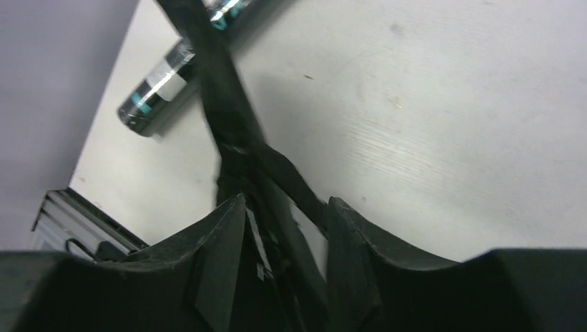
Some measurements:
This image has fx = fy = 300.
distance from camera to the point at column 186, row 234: 0.095 metres
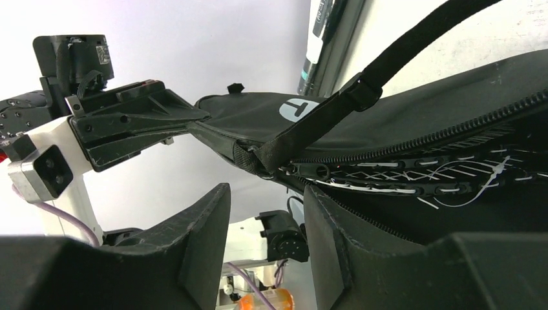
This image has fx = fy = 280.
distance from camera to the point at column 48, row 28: 0.549 metres
